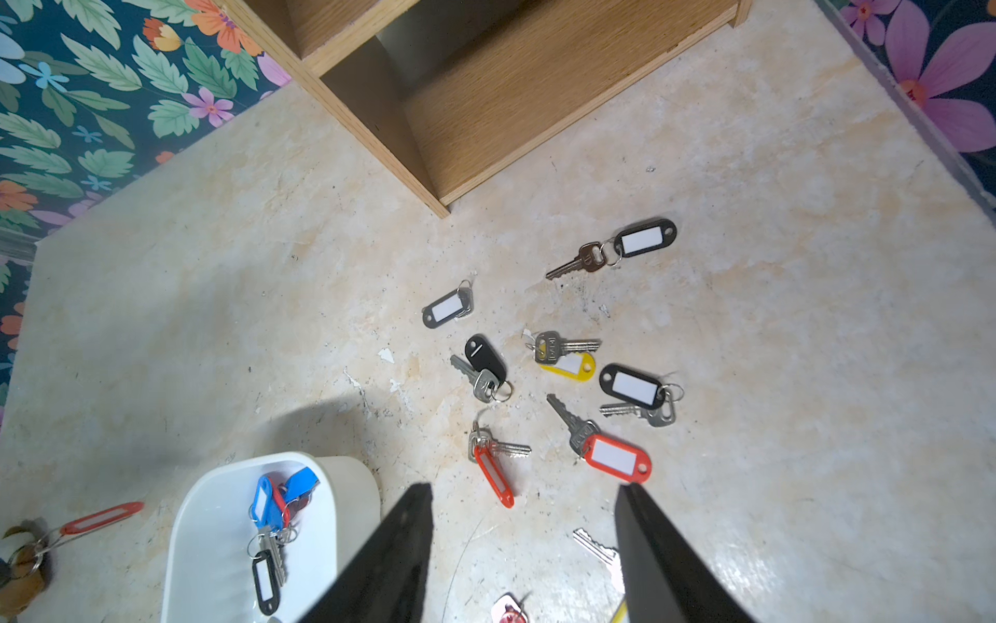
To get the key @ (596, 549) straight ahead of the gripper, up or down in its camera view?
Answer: down
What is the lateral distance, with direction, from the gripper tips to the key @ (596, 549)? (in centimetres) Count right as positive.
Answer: 6
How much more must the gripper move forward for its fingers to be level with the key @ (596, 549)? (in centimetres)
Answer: 9
